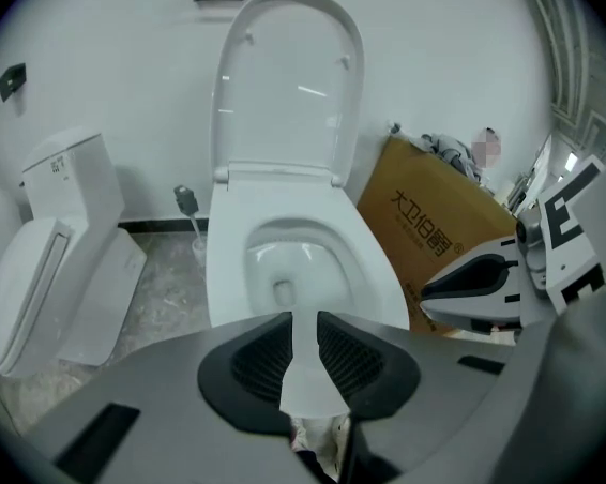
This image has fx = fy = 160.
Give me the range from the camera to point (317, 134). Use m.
about 0.404 metres

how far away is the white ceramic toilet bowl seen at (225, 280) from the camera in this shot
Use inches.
about 9.0 inches

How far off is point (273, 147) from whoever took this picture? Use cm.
about 39.8 centimetres

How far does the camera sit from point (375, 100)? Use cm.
about 51.3 centimetres

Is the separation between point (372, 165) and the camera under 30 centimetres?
no

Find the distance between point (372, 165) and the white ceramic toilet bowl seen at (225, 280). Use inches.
about 33.6 inches

